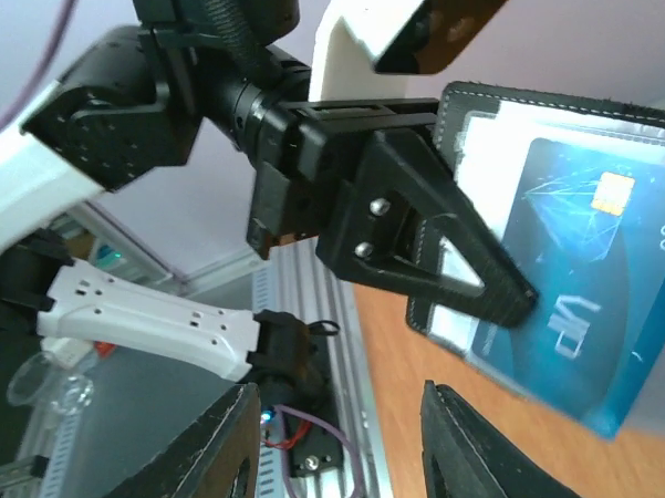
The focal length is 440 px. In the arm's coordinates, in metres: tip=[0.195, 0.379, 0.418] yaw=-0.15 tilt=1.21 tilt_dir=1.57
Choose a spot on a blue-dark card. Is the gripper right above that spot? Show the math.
Blue-dark card: pixel (600, 234)
Where the gripper would land: below the picture
Gap right in the picture ≈ 0.071 m
Gap up in the picture ≈ 0.051 m
Picture right, in the arm's axes = (cos(yaw), sin(yaw)) = (cos(-0.15), sin(-0.15)) = (0.989, -0.149)
Picture up, in the arm's axes = (-sin(yaw), cos(yaw)) = (0.149, 0.989)
Move = gap right · picture right + gap up · picture up = 0.071 · (0.989, -0.149) + 0.051 · (0.149, 0.989) = (0.078, 0.040) m
Target = tip + move = (0.195, 0.379) + (0.078, 0.040) = (0.273, 0.419) m
Length of the move = √(0.078² + 0.040²) = 0.088 m
Lined up (within 0.02 m)? 0.088 ≥ 0.02, so no
